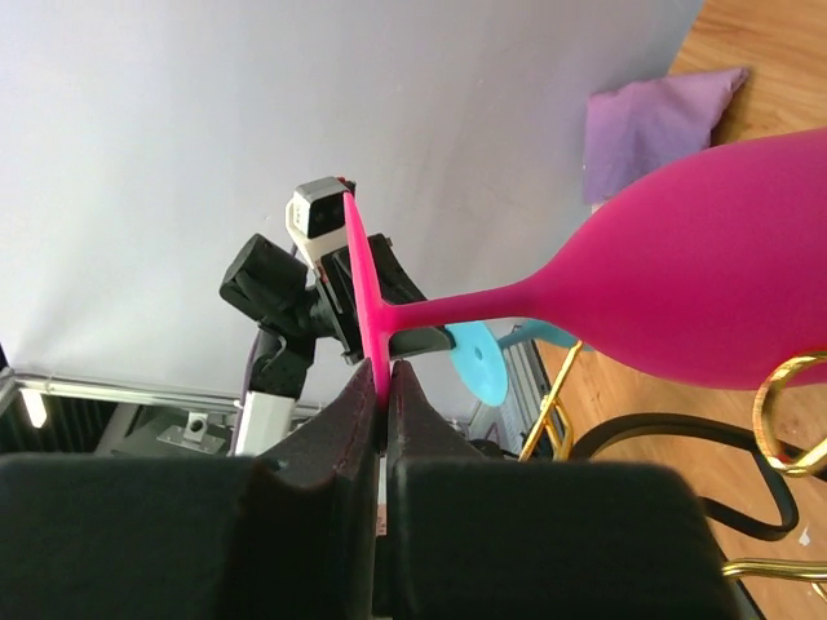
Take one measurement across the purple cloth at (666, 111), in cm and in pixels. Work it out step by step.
Real span ≈ 22.2 cm
Endpoints: (584, 155), (747, 70)
Span in pixels = √((747 − 584)² + (155 − 70)²) = 184 px
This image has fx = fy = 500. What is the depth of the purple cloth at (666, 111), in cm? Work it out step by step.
Distance = focal length × real span / span in pixels = 500 × 22.2 / 184 = 60.3 cm
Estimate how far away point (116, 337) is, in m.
0.921
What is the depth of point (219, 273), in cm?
84.5
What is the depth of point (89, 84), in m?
0.650
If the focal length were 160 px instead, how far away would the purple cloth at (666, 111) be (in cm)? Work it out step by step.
Distance = focal length × real span / span in pixels = 160 × 22.2 / 184 = 19.3 cm
